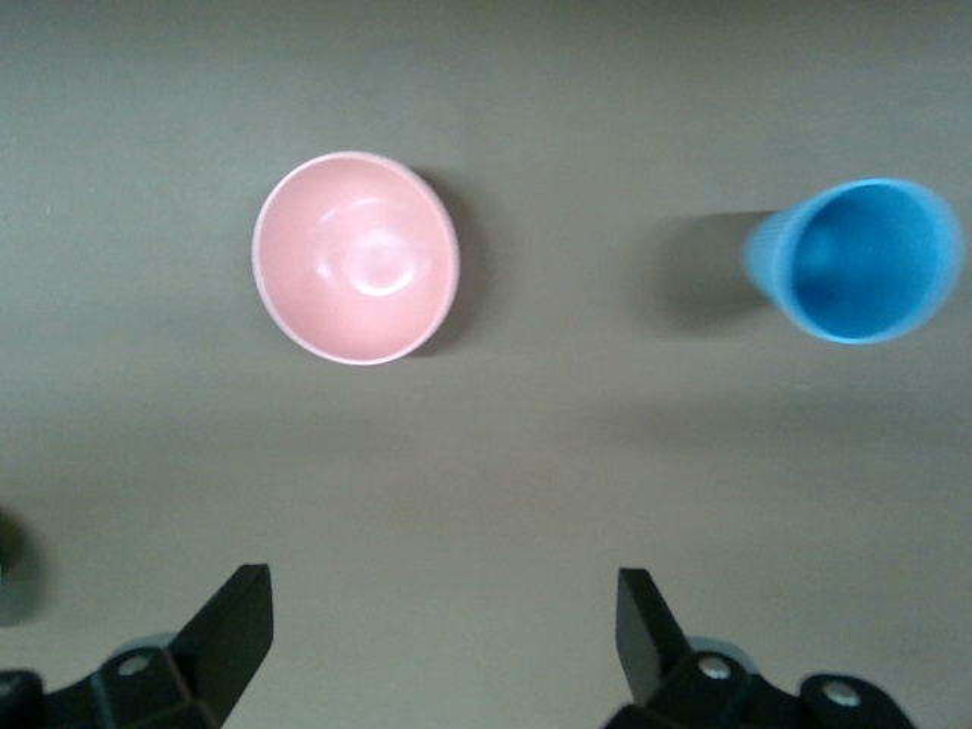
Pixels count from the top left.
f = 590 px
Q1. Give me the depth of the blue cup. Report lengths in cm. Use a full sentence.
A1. Relative to the camera, the blue cup sits at a depth of 36.4 cm.

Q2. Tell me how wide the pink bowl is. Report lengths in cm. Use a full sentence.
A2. Measured across, the pink bowl comes to 13.7 cm.

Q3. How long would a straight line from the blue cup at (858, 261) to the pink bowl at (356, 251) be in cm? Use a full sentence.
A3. Going straight from the blue cup at (858, 261) to the pink bowl at (356, 251) covers 33.1 cm.

